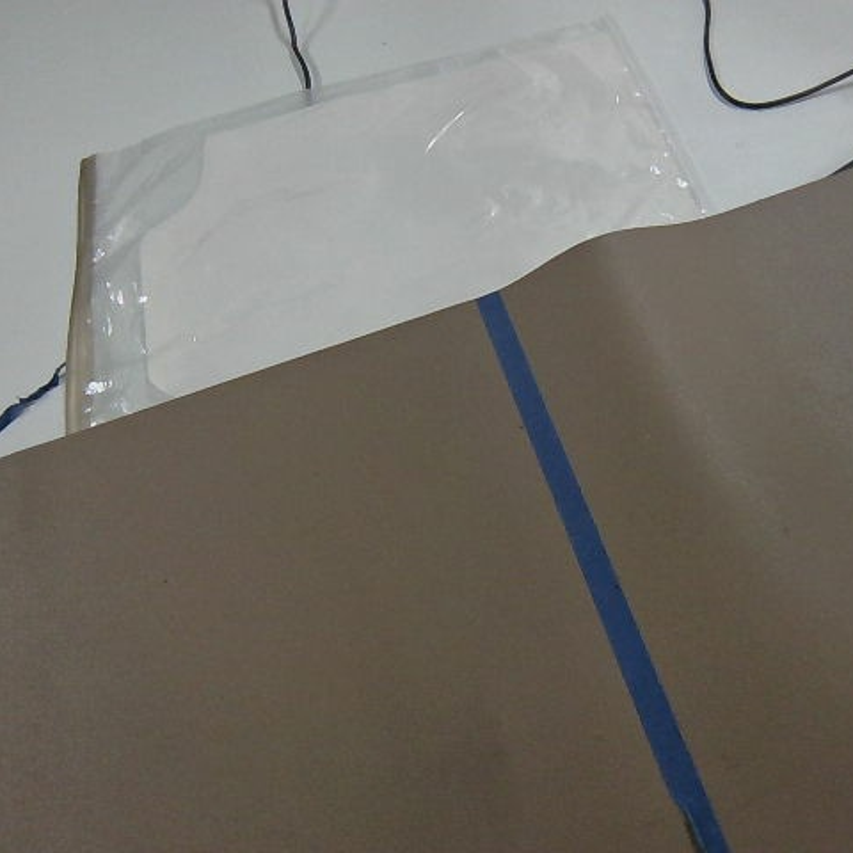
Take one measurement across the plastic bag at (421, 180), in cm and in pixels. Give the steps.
Physical span: about 37.5 cm
Opposite edges: (76, 296), (650, 104)
Span in the image = sqrt((650 - 76)^2 + (296 - 104)^2) = 605 px
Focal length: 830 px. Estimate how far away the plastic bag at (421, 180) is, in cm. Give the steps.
Depth = focal length * physical span / span in the image = 830 * 37.5 / 605 = 51.4 cm
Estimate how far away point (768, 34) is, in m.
0.550
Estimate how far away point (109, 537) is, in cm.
30.3
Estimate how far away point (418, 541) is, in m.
0.290
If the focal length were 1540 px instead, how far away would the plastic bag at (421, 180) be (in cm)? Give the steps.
Depth = focal length * physical span / span in the image = 1540 * 37.5 / 605 = 95.5 cm
